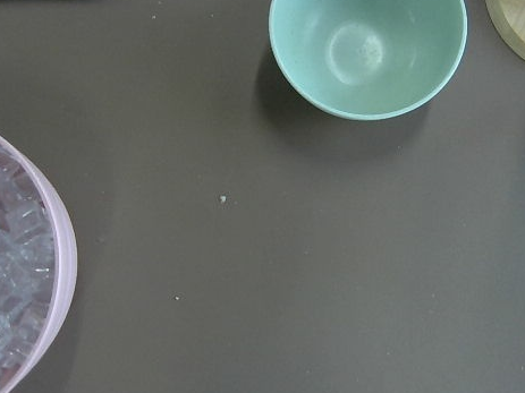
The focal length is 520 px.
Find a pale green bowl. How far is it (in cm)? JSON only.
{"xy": [369, 10], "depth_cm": 40.0}
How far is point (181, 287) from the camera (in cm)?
39.6
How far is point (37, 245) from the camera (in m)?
0.344
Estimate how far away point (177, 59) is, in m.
0.415
